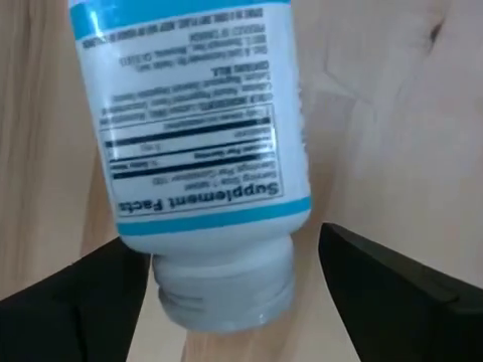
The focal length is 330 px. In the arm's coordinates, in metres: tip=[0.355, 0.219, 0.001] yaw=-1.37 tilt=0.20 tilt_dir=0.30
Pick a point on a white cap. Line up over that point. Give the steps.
White cap: pixel (227, 291)
Spot straight below the gripper: (237, 239)
Gap right in the image ≈ -0.005 m
Gap up in the image ≈ -0.001 m
Image right, in the arm's axes = (cos(yaw), sin(yaw)) = (cos(-1.37), sin(-1.37)) = (0.199, -0.980)
Image up, in the arm's axes = (-sin(yaw), cos(yaw)) = (0.980, 0.199)
Move = gap right × image right + gap up × image up = -0.005 × (0.199, -0.980) + (-0.001) × (0.980, 0.199) = (-0.002, 0.005) m
Goal = tip + move = (0.355, 0.219) + (-0.002, 0.005) = (0.353, 0.224) m
Distance to move = √((-0.002)² + 0.005²) = 0.005 m
Lined up before moving (within 0.02 m)? 0.005 < 0.02, so yes
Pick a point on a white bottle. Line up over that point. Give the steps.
White bottle: pixel (189, 70)
Spot straight below the gripper: (237, 239)
Gap right in the image ≈ -0.014 m
Gap up in the image ≈ 0.048 m
Image right, in the arm's axes = (cos(yaw), sin(yaw)) = (cos(-1.37), sin(-1.37)) = (0.199, -0.980)
Image up, in the arm's axes = (-sin(yaw), cos(yaw)) = (0.980, 0.199)
Move = gap right × image right + gap up × image up = -0.014 × (0.199, -0.980) + 0.048 × (0.980, 0.199) = (0.044, 0.023) m
Goal = tip + move = (0.355, 0.219) + (0.044, 0.023) = (0.399, 0.242) m
Distance to move = √(0.044² + 0.023²) = 0.050 m
Lined up before moving (within 0.02 m)? 0.050 ≥ 0.02, so no
